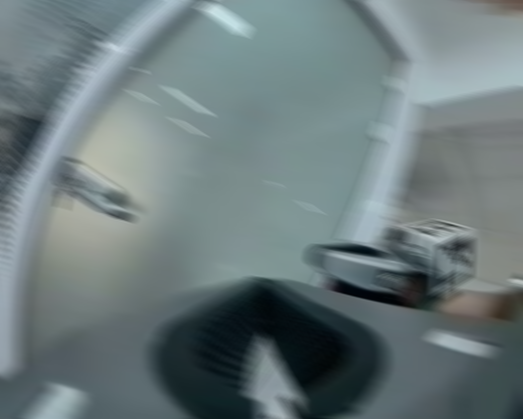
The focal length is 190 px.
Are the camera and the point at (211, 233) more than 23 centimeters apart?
yes

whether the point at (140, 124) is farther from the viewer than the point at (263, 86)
no

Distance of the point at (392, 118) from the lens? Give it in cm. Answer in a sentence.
The distance between the camera and the point at (392, 118) comes out to 74.1 centimeters.

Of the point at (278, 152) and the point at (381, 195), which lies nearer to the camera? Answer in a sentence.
Out of the point at (278, 152) and the point at (381, 195), closest to the camera is the point at (278, 152).

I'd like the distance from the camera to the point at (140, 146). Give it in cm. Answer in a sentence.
In camera coordinates, the point at (140, 146) has a depth of 42.4 centimeters.

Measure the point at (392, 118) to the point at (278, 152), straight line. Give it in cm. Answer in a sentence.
The estimated distance from the point at (278, 152) to the point at (392, 118) is 65.4 centimeters.

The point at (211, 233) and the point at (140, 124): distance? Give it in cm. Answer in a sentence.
Going straight from the point at (211, 233) to the point at (140, 124) covers 35.0 centimeters.

